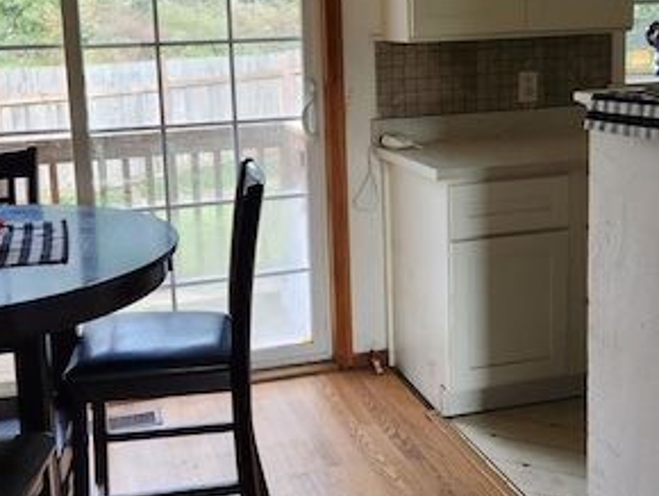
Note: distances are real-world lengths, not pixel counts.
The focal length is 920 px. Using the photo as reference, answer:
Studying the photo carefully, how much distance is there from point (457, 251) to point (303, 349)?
0.87 m

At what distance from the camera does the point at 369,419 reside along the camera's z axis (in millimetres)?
3107

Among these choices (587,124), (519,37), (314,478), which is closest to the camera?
(587,124)

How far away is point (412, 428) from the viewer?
303 centimetres

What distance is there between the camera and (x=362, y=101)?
3.31 m

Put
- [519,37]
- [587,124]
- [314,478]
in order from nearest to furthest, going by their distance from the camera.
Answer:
[587,124] < [314,478] < [519,37]

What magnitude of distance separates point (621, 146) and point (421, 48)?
1539 millimetres

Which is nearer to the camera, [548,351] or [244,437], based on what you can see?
[244,437]

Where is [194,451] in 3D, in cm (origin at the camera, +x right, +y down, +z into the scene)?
(-42, 63, 295)

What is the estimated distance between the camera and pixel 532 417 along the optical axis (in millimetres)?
3077

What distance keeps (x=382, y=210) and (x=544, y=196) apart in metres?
0.68

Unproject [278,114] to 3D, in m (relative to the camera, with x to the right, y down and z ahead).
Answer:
(-0.18, -0.48, 3.31)

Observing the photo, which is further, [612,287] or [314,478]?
[314,478]

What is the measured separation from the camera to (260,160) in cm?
337

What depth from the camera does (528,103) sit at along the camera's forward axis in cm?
342

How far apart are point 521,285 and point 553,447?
0.51 meters

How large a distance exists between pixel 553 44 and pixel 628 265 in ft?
5.48

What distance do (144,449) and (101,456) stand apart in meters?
0.47

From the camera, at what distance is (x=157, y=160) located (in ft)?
10.6

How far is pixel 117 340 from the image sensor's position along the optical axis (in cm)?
230

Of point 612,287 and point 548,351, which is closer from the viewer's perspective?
point 612,287

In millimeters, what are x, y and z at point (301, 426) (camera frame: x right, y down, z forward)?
(-91, 579, 3070)

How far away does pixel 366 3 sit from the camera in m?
3.23
